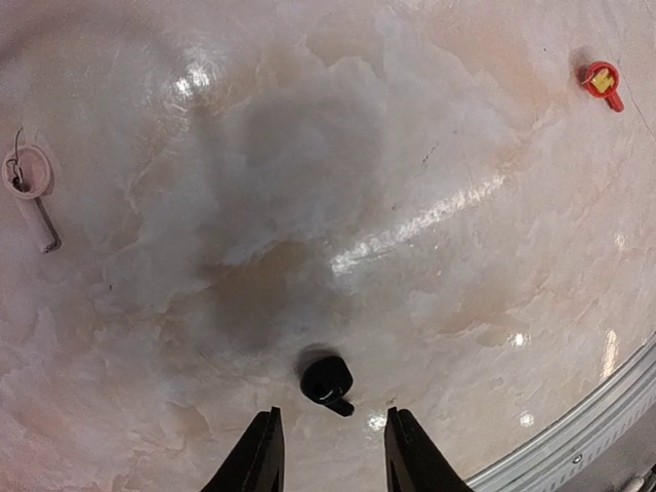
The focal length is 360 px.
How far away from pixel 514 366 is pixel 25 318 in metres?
0.205

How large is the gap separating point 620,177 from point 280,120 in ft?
0.507

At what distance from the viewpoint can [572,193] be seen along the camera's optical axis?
125mm

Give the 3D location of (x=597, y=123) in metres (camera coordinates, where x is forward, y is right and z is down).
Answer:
(0.117, 0.113, -0.052)

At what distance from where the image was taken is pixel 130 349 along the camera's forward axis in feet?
0.349

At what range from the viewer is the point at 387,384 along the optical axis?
0.135 m

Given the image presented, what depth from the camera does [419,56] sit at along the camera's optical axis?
0.313 feet

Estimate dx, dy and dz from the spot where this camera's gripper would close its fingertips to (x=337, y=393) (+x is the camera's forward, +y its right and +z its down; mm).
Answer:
(27, 2, 1)

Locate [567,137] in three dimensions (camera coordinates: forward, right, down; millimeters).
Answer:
(116, 93, -42)

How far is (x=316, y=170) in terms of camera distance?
0.331 ft

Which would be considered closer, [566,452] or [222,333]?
[222,333]

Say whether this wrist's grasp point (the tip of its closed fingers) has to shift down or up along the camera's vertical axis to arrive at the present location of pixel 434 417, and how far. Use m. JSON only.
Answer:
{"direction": "down", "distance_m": 0.028}

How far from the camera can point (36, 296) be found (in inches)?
3.65

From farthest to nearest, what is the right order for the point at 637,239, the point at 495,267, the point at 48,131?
the point at 637,239, the point at 495,267, the point at 48,131

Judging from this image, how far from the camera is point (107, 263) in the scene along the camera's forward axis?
9.6 centimetres

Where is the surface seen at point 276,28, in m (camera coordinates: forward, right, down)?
(0.085, -0.014, -0.059)

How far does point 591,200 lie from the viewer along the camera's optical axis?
129 millimetres

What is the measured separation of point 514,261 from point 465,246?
0.026 m

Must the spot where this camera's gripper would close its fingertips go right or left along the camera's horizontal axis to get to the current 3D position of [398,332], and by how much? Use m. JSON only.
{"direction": "right", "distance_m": 0.024}

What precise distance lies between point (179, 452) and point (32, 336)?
0.076 meters

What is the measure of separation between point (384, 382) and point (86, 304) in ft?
0.367

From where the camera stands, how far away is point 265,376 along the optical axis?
0.397 ft

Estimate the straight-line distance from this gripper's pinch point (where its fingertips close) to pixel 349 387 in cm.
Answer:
3.0

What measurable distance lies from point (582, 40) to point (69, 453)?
283mm

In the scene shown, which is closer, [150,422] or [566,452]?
[150,422]

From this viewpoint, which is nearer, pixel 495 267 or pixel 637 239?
pixel 495 267

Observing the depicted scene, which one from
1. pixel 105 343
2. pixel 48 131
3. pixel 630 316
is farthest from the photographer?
pixel 630 316
